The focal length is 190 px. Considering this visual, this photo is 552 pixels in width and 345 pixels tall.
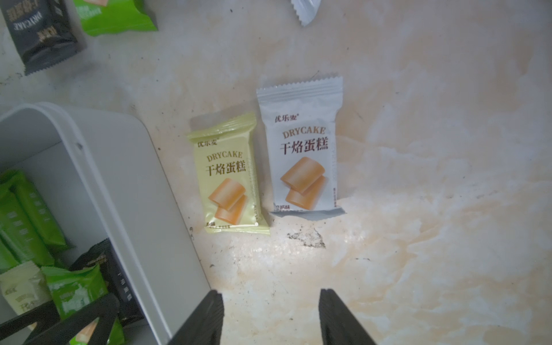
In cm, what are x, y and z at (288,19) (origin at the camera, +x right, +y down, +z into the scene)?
(1.1, -9.7, 12.5)

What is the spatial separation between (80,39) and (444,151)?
278 millimetres

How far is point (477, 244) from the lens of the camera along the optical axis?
0.438ft

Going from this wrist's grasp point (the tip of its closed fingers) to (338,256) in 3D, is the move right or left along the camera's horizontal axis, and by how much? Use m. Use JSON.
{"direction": "right", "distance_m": 0.052}

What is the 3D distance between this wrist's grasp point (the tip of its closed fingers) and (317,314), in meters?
0.100

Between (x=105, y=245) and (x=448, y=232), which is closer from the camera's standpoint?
(x=448, y=232)

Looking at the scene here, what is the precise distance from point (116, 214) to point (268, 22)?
150 mm

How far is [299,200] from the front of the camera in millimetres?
132

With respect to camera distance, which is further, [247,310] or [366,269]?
[247,310]

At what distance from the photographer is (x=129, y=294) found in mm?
188

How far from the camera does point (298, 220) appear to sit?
6.01 inches

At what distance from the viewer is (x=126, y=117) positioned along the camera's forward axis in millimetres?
149

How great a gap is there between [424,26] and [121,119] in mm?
207

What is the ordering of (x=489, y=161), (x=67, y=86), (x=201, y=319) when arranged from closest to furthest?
(x=201, y=319) → (x=489, y=161) → (x=67, y=86)

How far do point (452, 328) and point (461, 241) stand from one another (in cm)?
6.9

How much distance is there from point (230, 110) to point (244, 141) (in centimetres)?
2.8

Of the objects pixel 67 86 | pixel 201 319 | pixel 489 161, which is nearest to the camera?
pixel 201 319

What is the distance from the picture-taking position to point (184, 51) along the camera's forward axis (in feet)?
0.461

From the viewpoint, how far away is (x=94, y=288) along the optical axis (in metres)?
0.166

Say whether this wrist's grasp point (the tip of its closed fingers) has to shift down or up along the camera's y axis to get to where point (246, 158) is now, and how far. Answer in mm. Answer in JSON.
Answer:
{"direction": "up", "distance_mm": 64}

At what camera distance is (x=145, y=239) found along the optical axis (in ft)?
0.437

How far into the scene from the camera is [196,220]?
169mm

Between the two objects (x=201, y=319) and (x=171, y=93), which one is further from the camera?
(x=171, y=93)

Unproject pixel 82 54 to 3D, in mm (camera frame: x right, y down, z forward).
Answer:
(-152, -94, 154)

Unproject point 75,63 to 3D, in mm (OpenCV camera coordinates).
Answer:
(-160, -89, 157)

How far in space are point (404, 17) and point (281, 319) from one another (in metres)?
0.226

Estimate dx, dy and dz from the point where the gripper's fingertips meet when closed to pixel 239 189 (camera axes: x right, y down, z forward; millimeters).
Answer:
(-24, -44, 45)
